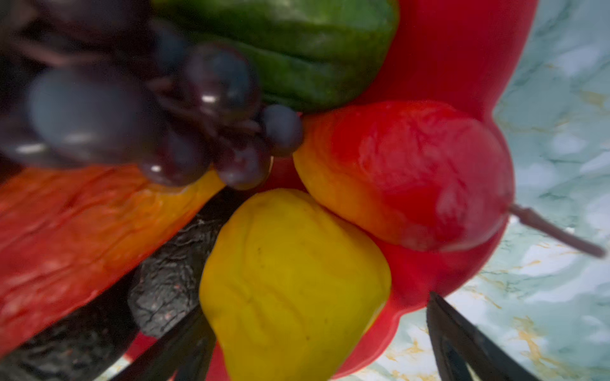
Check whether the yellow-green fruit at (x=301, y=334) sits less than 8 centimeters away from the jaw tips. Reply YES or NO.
YES
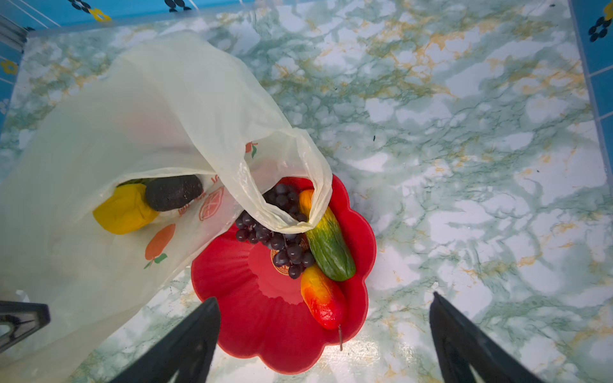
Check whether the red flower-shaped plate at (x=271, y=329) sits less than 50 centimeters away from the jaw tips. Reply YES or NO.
YES
